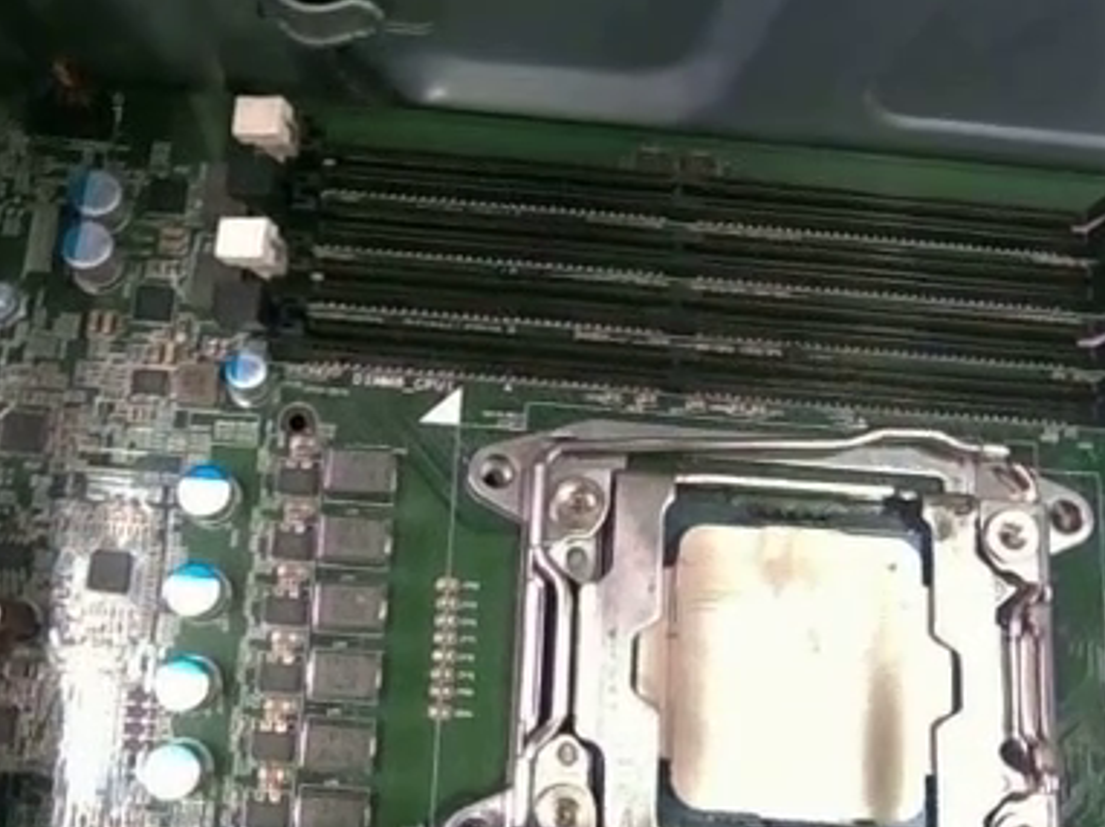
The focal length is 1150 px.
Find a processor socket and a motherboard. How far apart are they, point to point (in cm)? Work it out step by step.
Processor socket: at (788, 695), depth ≈ 17.3 cm
Motherboard: at (209, 420), depth ≈ 18.5 cm
Gap in the image plane ≈ 9.9 cm
Depth gap = 18.5 − 17.3 = 1.2 cm
Straight-line distance = √(gap in the image plane² + depth gap²) = √(9.9² + 1.2²) = 10.0 cm
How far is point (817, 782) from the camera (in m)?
0.171
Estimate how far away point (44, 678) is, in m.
0.175
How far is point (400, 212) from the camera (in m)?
0.191
